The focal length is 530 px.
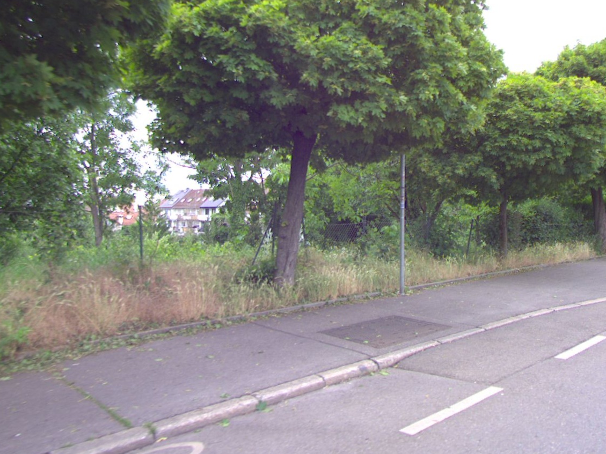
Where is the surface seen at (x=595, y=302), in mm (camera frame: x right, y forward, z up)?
(4964, 9463, -1226)

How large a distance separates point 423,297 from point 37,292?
20.4ft

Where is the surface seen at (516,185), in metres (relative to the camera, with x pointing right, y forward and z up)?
(4.92, 12.65, 0.94)

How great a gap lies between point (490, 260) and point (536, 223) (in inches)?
180

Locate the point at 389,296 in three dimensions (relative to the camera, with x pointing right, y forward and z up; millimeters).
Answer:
(1489, 9424, -1163)

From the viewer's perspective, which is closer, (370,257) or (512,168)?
(370,257)

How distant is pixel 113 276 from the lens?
733 centimetres

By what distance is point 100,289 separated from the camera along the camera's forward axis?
6882mm

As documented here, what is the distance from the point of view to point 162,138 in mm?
9009

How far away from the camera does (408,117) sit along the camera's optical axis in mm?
7116

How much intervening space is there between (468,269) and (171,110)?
26.3 feet

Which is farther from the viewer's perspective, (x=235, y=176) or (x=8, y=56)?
(x=235, y=176)

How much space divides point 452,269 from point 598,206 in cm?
1151

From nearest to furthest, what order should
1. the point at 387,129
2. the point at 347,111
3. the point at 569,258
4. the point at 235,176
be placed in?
the point at 347,111 → the point at 387,129 → the point at 569,258 → the point at 235,176

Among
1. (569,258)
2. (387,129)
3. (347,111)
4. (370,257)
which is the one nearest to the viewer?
(347,111)

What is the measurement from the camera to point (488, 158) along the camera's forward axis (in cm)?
1201

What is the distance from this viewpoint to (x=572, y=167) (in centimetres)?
1251

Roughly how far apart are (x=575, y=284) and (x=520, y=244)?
4.47 m

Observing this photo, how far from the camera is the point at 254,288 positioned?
874 cm

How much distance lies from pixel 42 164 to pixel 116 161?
29.6 feet

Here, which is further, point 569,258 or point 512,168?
point 569,258

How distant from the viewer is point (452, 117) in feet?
24.6

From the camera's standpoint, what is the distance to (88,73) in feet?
15.1
